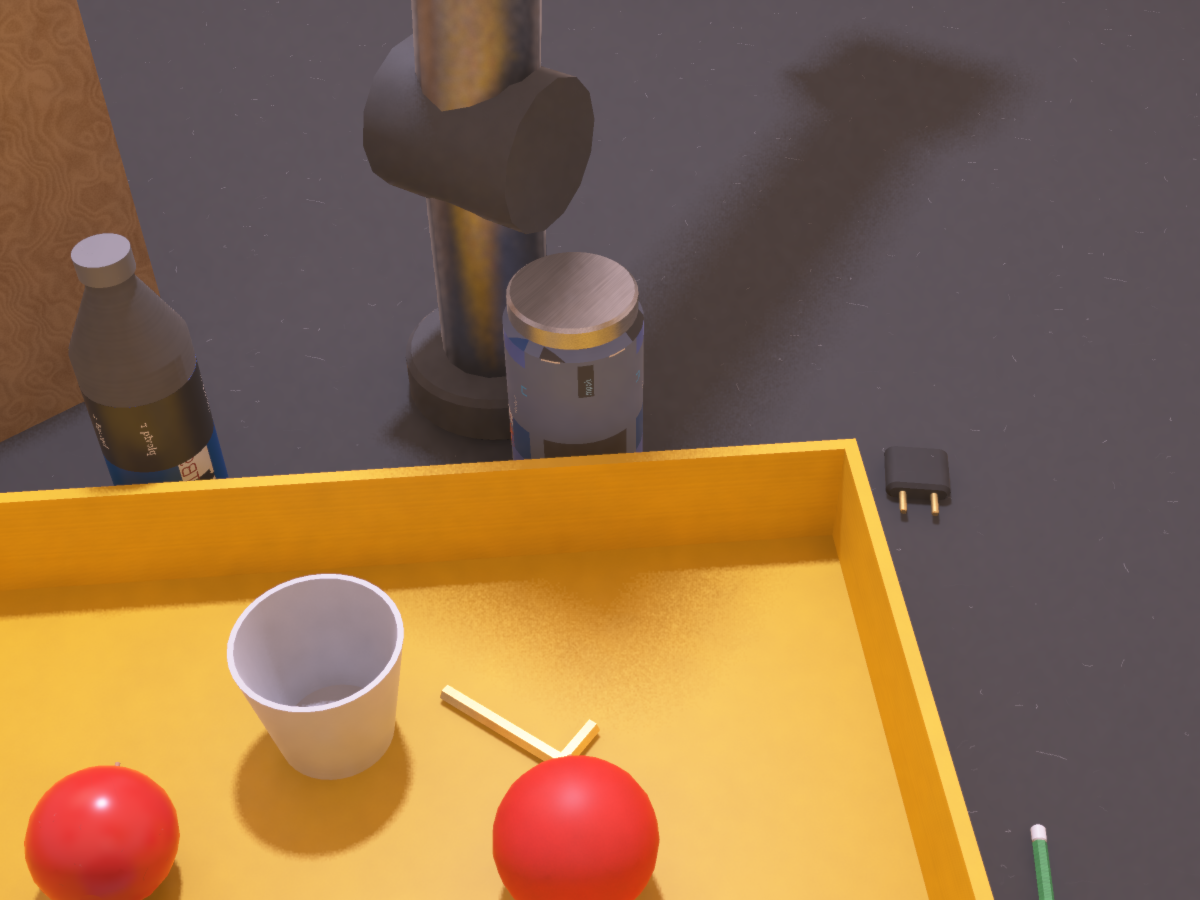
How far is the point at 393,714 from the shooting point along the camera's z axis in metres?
0.74

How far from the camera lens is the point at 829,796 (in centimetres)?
73.6

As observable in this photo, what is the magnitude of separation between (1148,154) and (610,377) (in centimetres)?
59.9

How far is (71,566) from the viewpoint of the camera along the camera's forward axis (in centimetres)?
83.4

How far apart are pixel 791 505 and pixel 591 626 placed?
0.452 feet

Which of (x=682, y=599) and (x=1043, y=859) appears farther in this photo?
(x=682, y=599)

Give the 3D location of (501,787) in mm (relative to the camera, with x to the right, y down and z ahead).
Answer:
(-51, 174, 743)

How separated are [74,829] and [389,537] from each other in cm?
24.9

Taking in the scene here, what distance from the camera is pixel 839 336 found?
3.300 feet

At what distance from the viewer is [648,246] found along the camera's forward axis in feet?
3.56

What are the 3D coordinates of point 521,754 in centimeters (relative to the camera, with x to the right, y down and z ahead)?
(-4.1, 16.0, 75.7)

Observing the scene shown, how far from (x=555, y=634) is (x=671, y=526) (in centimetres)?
9.6

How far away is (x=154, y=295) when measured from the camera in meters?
0.78

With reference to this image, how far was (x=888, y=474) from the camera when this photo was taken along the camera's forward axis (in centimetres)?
89.1

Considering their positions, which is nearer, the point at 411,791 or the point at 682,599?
the point at 411,791

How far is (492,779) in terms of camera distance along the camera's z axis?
74.6 cm
